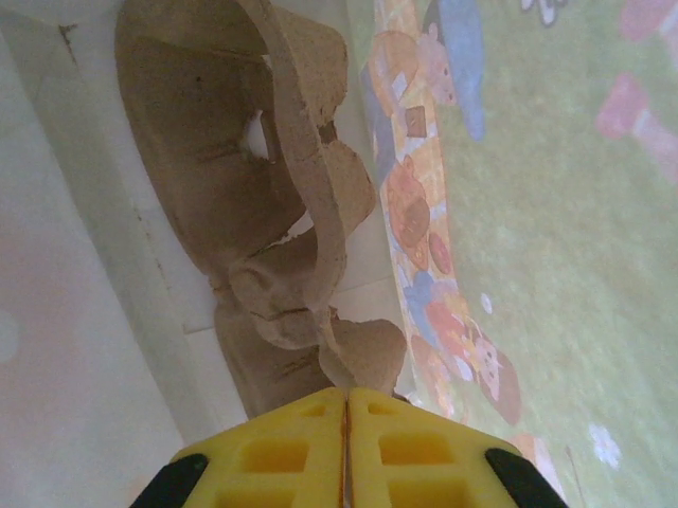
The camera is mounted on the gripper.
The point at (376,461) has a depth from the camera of 2.4 inches.
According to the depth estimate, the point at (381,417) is 3.0 inches from the camera.
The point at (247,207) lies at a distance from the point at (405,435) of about 3.1 inches.
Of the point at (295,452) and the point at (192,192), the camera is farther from the point at (192,192).
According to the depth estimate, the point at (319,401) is 3.3 inches from the camera.
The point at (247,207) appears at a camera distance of 4.9 inches.
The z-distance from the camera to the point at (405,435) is 2.8 inches.
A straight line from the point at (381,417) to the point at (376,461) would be 0.6 inches long.
